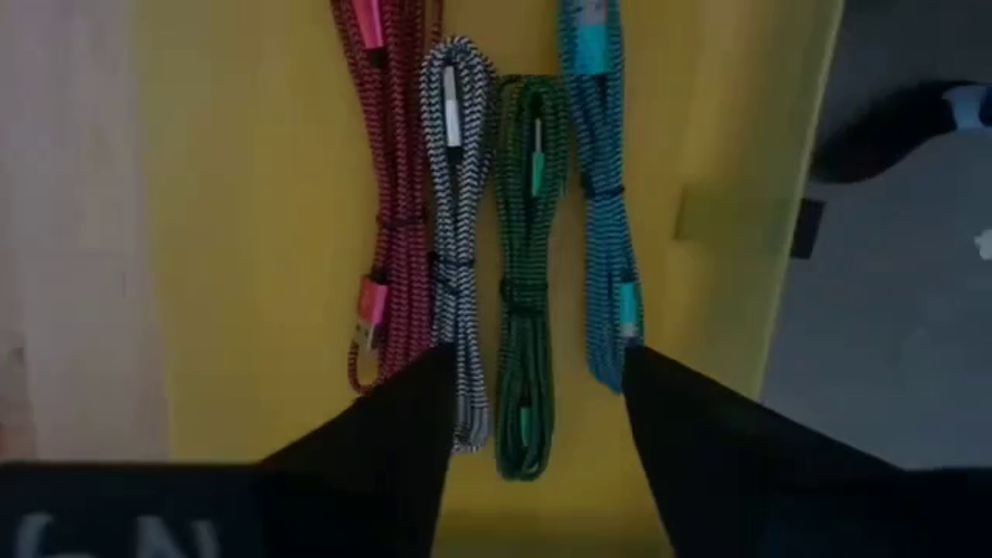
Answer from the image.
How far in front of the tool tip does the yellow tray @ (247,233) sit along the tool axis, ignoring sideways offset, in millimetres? Looks like 99 mm.
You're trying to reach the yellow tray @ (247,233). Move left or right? Left!
